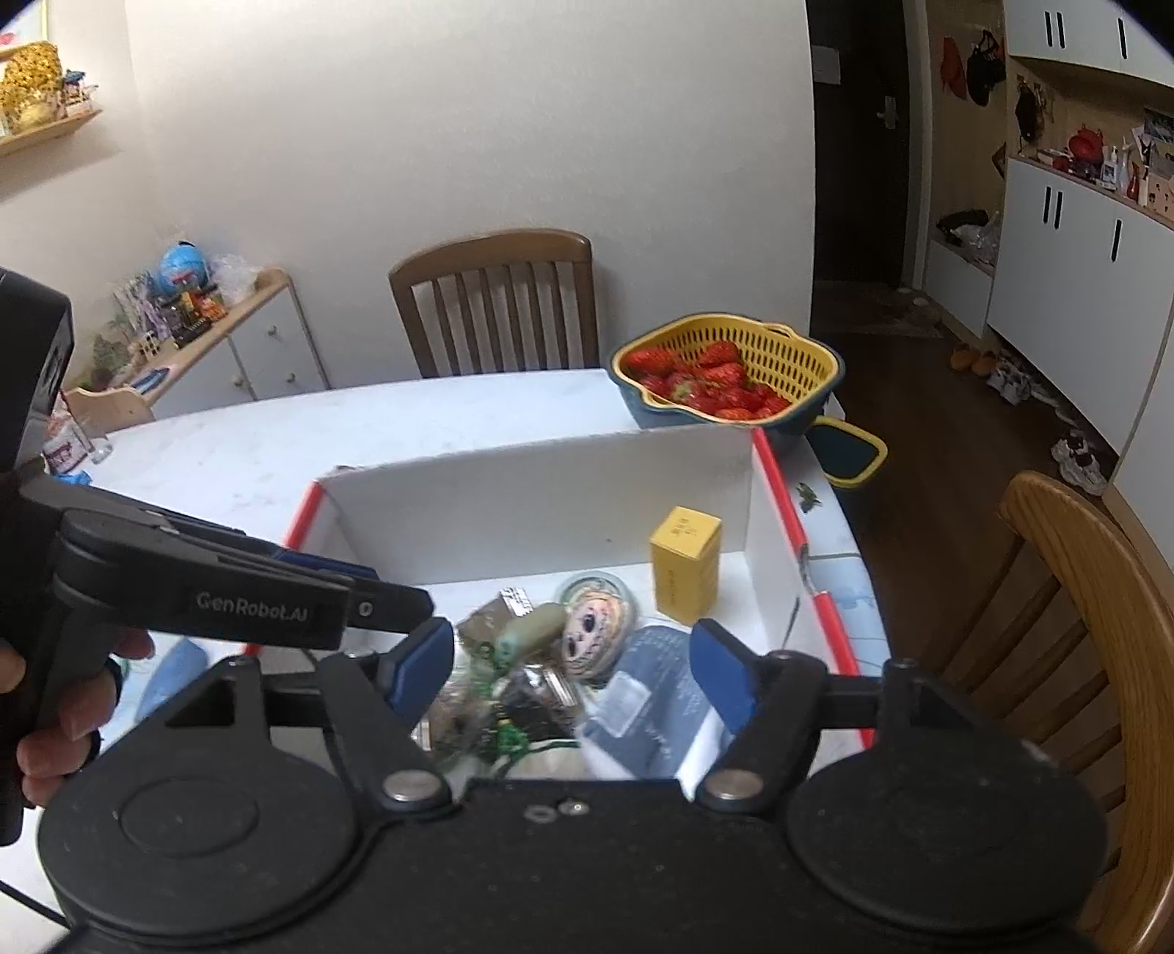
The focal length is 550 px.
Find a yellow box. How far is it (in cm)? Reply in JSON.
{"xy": [687, 544], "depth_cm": 29.3}
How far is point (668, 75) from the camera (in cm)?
87.3
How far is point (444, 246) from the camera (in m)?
1.089
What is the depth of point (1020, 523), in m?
0.388
